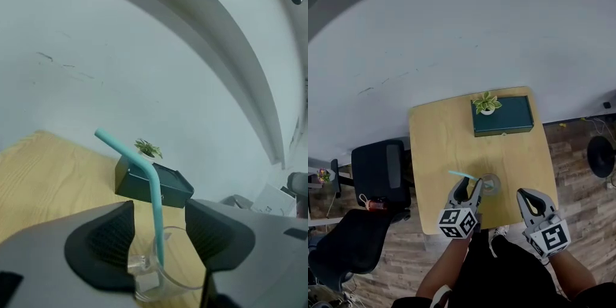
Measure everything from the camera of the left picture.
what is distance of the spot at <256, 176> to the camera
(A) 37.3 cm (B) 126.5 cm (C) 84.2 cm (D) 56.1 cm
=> B
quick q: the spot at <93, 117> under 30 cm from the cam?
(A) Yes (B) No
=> B
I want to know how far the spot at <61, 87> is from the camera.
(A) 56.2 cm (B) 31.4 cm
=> B
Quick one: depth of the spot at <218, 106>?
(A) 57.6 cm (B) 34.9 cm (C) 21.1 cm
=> A
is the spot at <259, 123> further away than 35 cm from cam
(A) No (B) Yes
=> B
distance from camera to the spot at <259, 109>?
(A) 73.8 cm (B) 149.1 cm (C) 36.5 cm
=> A
